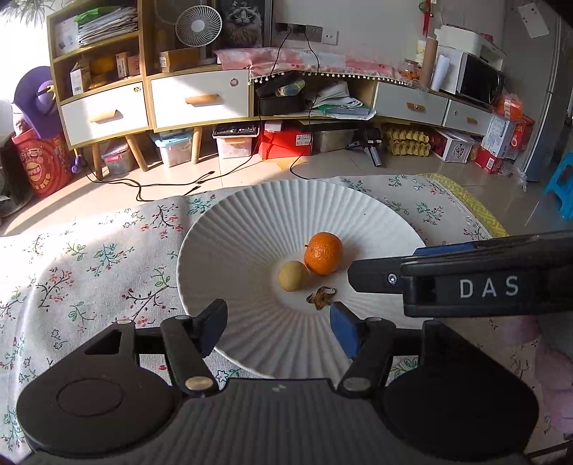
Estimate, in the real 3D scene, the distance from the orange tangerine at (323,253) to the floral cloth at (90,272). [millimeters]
233 millimetres.
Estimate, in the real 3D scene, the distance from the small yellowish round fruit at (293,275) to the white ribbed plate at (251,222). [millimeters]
71 millimetres.
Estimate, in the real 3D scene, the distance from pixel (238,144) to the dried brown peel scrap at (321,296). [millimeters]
971 millimetres.
